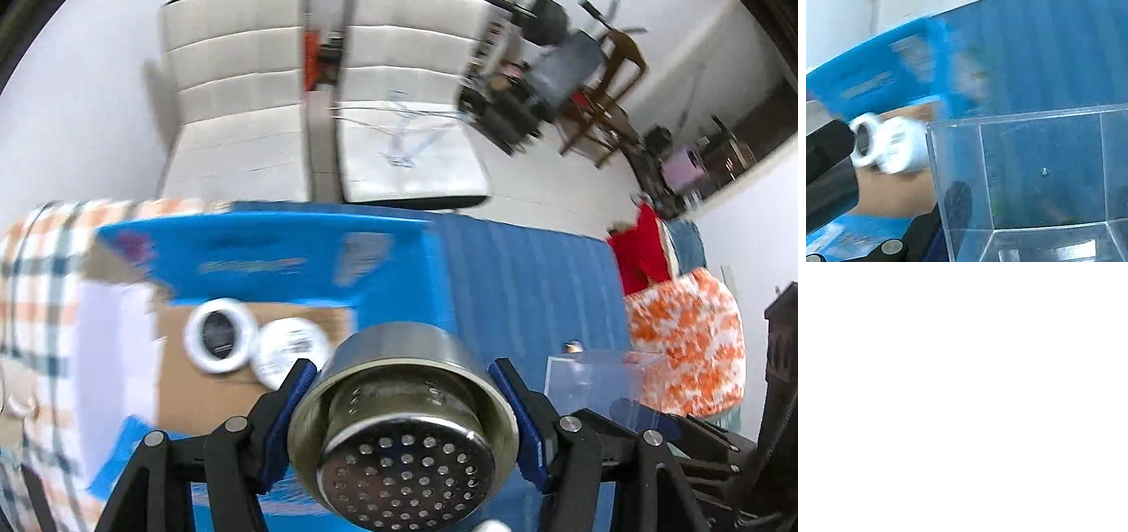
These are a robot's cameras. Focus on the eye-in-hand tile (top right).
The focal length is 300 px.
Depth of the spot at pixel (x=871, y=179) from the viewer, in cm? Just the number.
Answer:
41.1
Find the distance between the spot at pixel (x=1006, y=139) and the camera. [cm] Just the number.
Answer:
9.3
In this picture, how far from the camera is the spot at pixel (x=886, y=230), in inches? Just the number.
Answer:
13.7
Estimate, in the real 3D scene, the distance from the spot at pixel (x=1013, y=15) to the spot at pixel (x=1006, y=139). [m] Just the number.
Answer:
0.269
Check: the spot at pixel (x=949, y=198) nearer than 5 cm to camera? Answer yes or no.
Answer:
no
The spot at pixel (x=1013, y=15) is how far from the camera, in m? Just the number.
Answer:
0.323
